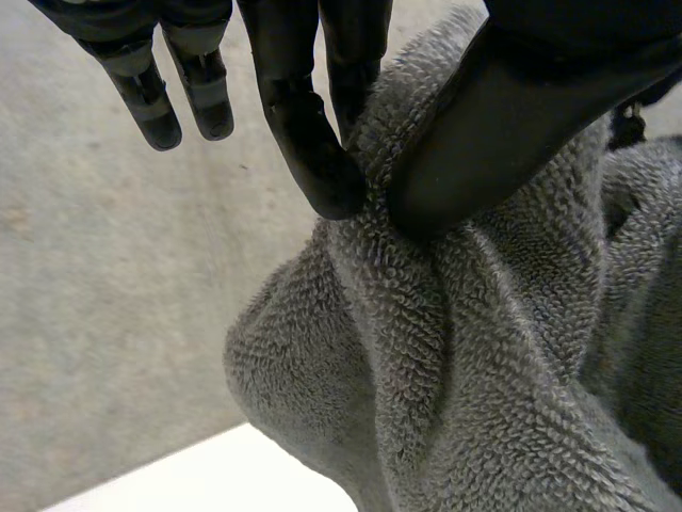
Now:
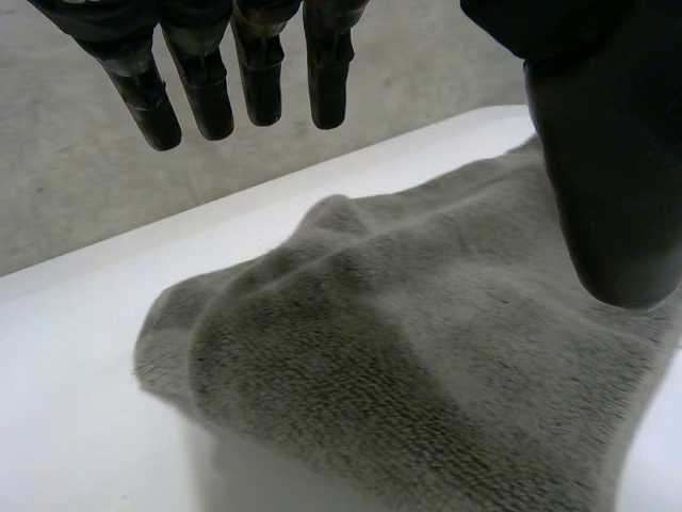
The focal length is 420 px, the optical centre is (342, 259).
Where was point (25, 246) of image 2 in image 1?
[84, 470]
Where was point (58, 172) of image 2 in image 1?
[131, 393]
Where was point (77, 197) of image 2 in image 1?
[143, 417]
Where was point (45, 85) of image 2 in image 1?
[137, 317]
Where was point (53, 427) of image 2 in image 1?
out of view
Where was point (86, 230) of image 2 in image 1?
[146, 449]
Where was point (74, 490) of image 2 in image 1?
out of view
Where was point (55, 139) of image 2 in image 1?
[136, 363]
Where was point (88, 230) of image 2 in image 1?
[148, 449]
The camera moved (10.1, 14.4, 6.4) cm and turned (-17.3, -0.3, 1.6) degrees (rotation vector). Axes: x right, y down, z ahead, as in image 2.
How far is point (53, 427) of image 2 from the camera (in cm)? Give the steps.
Match in image 1: out of view, so can't triangulate
Estimated depth ~ 24.8 cm
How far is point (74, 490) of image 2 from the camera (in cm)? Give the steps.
Match in image 1: out of view, so can't triangulate
Estimated depth ~ 20.2 cm
